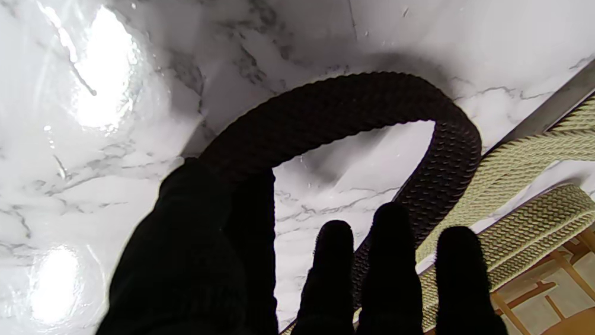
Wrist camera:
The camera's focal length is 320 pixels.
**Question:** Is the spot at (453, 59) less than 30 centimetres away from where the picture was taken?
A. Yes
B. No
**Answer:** A.

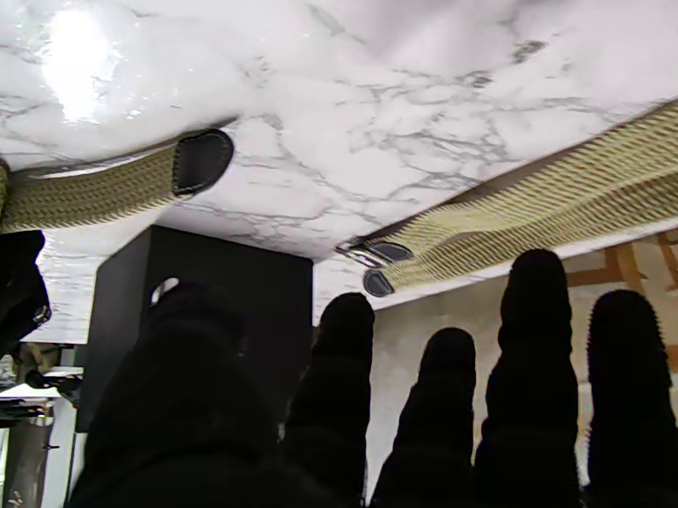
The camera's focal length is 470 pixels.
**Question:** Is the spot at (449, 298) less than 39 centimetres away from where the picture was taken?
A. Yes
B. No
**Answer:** B.

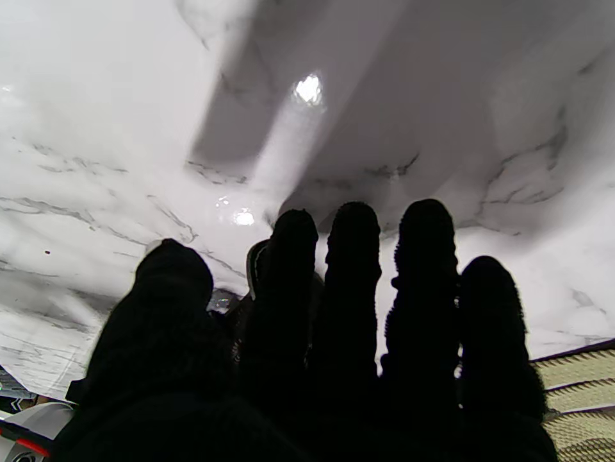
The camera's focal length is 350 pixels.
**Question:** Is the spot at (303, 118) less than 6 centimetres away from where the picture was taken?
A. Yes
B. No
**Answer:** B.

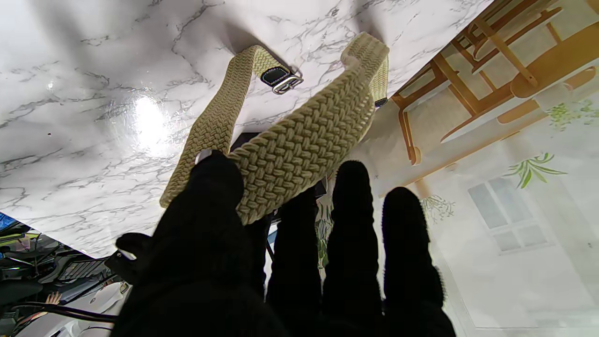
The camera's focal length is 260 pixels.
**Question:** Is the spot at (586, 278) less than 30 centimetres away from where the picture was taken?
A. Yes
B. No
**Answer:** B.

